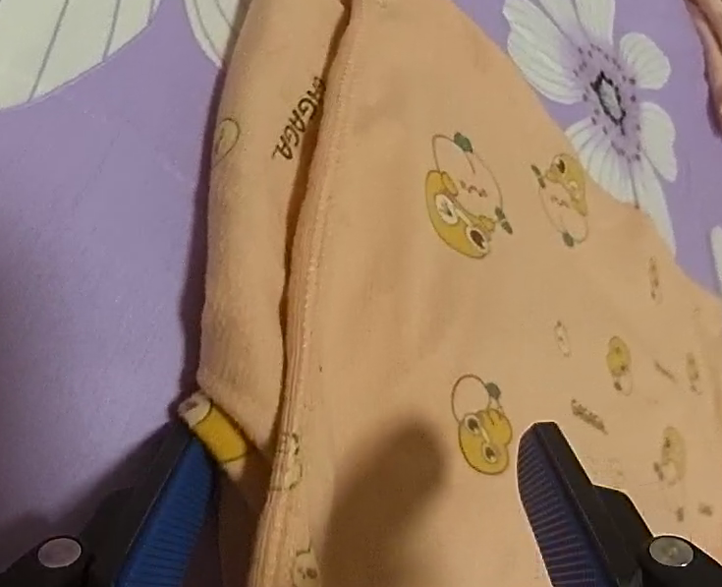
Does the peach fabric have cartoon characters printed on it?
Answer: Yes, there are little cartoon characters printed across it.
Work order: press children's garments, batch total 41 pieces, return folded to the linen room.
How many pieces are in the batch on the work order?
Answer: 41 pieces
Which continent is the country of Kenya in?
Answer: Kenya is in Africa.
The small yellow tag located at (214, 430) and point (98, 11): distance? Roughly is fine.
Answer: Around 98 mm, point to point.
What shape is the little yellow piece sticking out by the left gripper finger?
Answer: It is a short, narrow strip, roughly rectangular.
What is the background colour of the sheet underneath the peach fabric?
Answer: Purple
